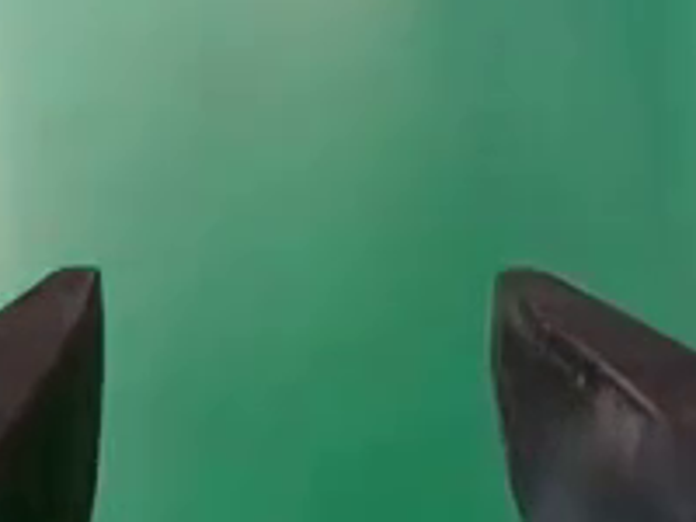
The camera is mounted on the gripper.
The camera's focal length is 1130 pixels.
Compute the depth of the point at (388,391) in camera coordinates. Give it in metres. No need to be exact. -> I'd say 0.29 metres.
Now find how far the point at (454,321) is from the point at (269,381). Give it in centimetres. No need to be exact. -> Estimated: 5 centimetres.
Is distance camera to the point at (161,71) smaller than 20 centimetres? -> No
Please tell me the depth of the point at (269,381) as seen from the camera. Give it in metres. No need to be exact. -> Around 0.31 metres.
